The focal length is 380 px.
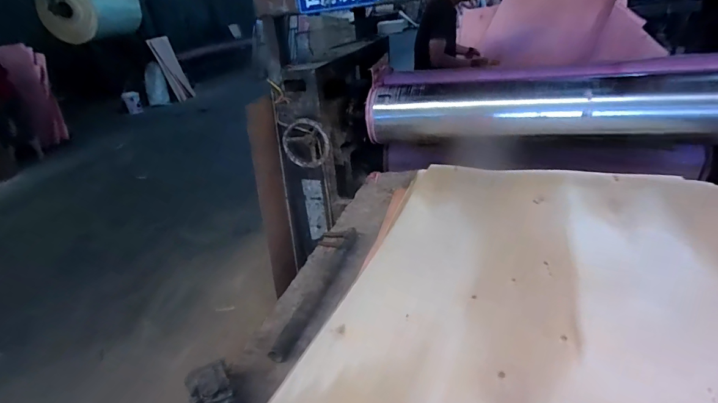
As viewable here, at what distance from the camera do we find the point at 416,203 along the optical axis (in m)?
1.14

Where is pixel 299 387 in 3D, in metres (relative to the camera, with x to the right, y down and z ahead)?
(-0.090, 0.276, 0.557)

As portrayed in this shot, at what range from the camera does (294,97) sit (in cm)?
127.1

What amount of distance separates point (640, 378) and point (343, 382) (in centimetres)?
45.6

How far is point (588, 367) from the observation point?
613 mm

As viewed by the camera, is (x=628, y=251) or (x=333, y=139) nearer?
(x=628, y=251)

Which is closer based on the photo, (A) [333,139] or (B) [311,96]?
(B) [311,96]

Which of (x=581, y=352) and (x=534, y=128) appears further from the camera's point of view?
(x=534, y=128)

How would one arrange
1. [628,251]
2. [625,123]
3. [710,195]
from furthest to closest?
1. [625,123]
2. [710,195]
3. [628,251]

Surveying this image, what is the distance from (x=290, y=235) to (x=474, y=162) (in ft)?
2.49

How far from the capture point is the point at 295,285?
0.95 m

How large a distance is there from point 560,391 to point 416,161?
1.11 m

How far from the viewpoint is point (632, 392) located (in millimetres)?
569

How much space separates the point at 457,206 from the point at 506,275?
0.32 m

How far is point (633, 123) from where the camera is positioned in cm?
119.6

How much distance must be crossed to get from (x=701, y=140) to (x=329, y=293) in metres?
1.24

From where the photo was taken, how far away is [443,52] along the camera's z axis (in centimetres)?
238.7

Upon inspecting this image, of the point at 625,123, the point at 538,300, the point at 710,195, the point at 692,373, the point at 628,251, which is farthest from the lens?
the point at 625,123

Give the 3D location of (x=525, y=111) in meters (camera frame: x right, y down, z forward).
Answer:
(0.541, -0.293, 1.276)

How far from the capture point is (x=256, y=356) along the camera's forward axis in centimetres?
76.0

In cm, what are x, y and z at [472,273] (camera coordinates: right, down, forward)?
(24.6, 15.8, 84.0)

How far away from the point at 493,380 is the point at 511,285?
0.822 ft

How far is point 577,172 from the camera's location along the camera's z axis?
1170mm
